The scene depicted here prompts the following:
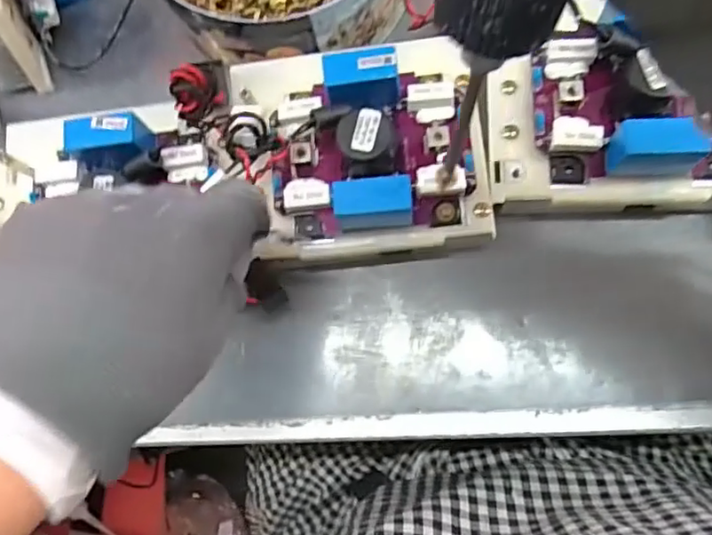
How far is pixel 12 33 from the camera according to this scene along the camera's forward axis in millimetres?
326

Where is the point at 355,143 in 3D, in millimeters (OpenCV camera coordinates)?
(0, -57, 283)

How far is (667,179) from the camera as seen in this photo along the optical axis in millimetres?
290

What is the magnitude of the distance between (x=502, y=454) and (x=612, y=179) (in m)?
0.210

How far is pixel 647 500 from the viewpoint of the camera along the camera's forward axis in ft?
0.960

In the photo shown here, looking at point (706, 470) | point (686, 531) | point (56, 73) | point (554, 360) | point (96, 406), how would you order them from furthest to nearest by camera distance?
point (706, 470) → point (56, 73) → point (554, 360) → point (686, 531) → point (96, 406)

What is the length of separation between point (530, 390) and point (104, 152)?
254 mm

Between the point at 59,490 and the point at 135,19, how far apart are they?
30.7 cm

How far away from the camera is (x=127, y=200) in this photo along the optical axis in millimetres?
205

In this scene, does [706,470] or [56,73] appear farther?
[706,470]

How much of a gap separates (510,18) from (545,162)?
0.175 meters

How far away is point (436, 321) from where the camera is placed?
0.323 m

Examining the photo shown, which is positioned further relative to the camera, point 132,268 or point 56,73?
point 56,73

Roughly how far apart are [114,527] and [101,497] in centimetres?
6.8

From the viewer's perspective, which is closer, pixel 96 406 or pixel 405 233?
pixel 96 406

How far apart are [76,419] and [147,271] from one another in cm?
5.0

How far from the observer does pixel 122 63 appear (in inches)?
15.12

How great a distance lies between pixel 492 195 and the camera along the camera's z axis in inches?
11.98

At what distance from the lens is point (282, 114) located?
305 mm

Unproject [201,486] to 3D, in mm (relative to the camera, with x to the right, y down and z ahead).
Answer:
(-266, 378, 1053)

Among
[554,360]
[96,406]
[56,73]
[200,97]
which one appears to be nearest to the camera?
[96,406]

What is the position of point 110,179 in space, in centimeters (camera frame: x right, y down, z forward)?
(-11.8, -4.2, 29.2)

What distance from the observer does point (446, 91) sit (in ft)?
0.986
